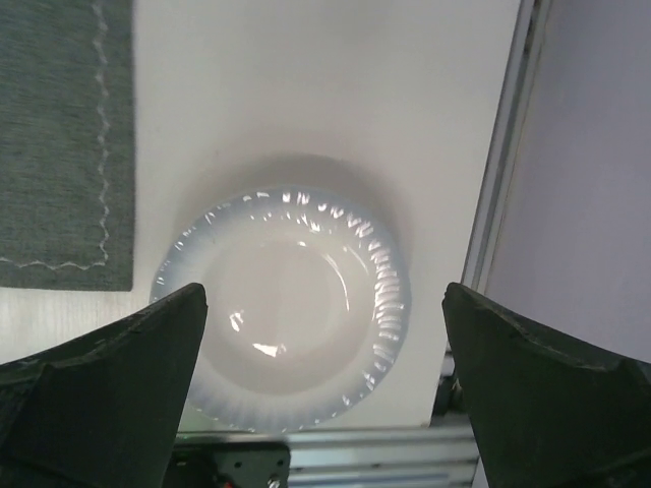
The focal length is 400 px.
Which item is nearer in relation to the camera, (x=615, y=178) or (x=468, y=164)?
(x=615, y=178)

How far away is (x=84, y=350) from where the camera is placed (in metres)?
0.084

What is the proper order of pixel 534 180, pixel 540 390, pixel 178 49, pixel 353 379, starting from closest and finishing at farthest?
pixel 540 390, pixel 178 49, pixel 353 379, pixel 534 180

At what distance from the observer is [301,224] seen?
1.028ft

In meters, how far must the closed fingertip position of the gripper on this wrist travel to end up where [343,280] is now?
0.200

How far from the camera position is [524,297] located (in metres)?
0.379

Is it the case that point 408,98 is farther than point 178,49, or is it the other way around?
point 408,98

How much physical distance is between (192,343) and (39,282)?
24.9 centimetres

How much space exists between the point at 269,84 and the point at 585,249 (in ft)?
0.937

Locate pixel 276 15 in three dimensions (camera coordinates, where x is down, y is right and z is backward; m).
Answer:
(-0.175, -0.040, -0.302)

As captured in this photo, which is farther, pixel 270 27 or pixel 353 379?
pixel 353 379

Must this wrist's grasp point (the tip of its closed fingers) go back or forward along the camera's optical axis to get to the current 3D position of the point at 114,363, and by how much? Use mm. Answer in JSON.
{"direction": "back", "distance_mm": 66}

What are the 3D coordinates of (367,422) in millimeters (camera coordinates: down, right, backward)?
(181, 39, -401)

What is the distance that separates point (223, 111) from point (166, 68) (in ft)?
0.163

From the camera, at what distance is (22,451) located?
0.061 metres

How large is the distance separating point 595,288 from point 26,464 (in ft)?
1.162

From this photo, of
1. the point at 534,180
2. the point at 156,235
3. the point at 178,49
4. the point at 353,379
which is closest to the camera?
the point at 178,49

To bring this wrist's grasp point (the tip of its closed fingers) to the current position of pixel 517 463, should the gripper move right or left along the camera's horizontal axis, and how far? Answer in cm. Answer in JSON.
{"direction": "right", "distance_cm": 4.6}

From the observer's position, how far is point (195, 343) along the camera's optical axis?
13.6 centimetres

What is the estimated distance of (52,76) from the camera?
0.278 metres

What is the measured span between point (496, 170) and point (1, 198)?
0.413 meters

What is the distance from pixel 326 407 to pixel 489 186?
254mm

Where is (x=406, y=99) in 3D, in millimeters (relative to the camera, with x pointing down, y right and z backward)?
(-123, 66, -337)

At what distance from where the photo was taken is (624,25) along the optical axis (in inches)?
11.71

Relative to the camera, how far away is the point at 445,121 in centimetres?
34.9

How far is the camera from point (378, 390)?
0.396m

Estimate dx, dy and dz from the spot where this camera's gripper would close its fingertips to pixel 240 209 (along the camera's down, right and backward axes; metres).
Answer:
(-0.042, -0.063, -0.141)
